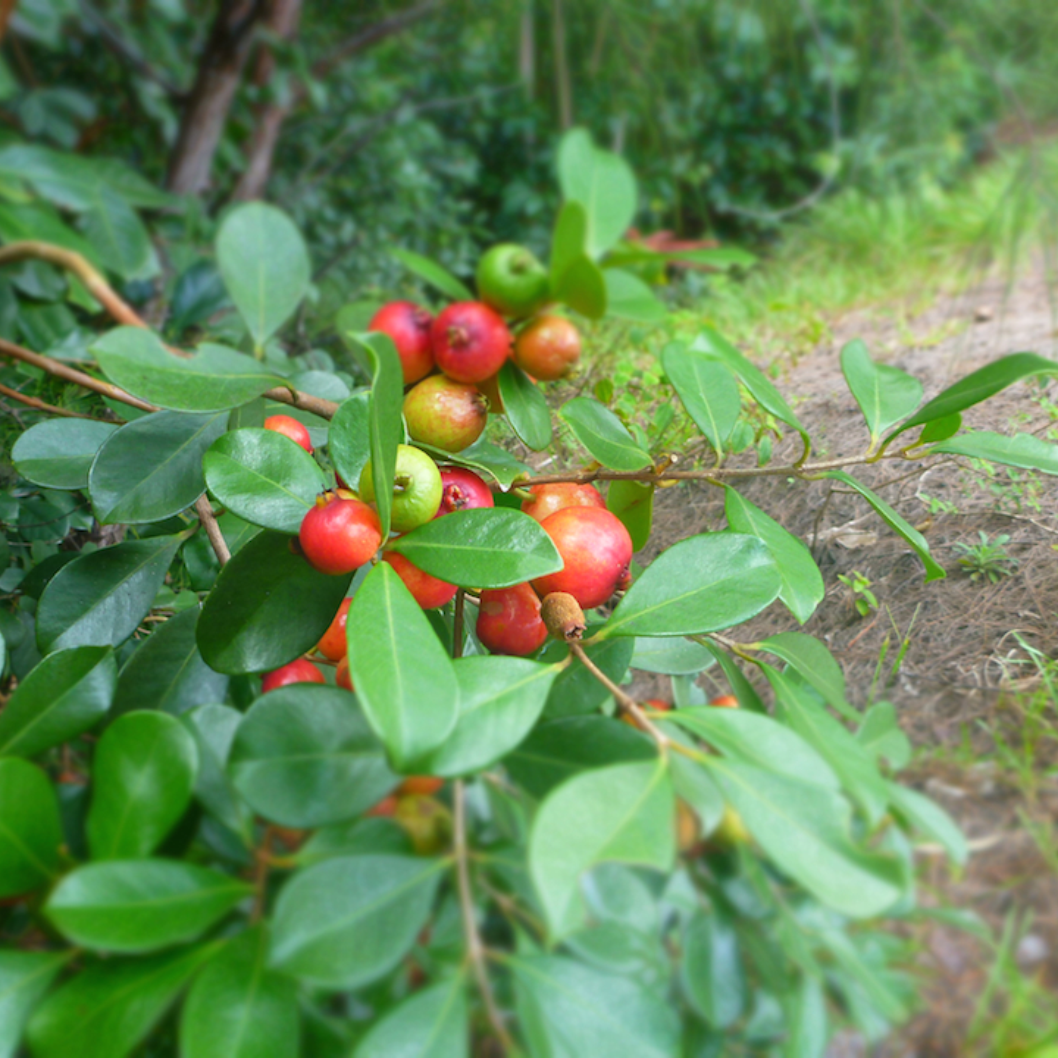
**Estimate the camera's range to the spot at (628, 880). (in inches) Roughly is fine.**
9 in

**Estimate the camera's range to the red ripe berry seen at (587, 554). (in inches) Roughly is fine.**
12 in

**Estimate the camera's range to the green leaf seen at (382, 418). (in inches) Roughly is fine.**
10 in

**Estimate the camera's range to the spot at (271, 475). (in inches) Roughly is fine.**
11 in

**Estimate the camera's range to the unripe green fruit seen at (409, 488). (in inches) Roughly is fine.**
11 in

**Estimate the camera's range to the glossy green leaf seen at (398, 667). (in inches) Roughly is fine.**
9 in

